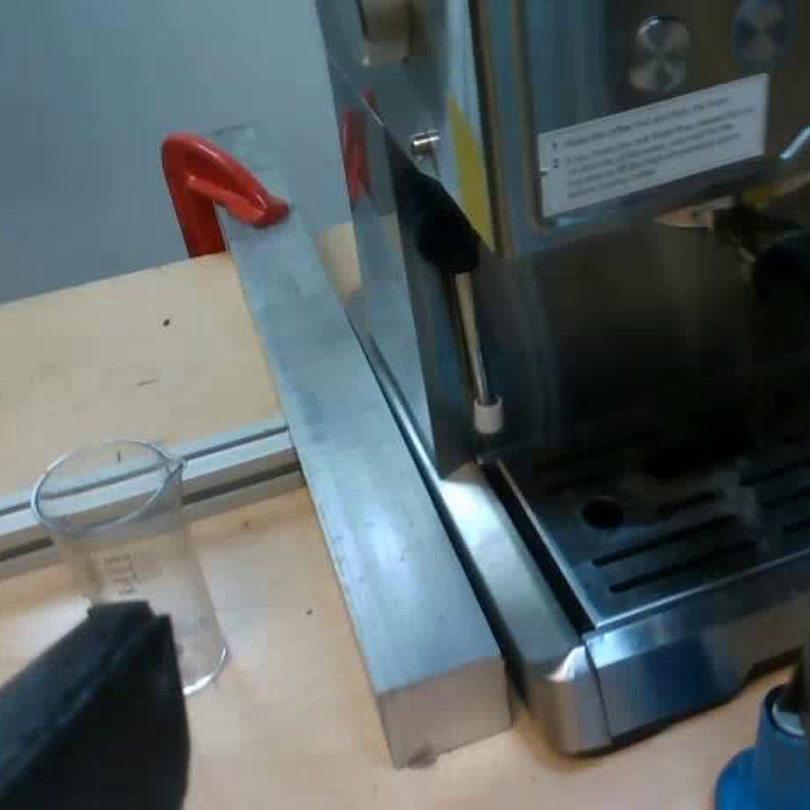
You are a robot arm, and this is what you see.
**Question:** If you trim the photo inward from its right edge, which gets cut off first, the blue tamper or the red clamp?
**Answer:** The blue tamper

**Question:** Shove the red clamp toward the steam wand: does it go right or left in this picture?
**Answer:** Right

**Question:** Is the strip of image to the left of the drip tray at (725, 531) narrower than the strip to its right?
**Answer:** No

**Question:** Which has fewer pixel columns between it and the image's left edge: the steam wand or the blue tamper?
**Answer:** The steam wand

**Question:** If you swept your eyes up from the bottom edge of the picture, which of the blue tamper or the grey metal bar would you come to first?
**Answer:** The blue tamper

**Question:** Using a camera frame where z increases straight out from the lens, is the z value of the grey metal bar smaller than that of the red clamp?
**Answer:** Yes

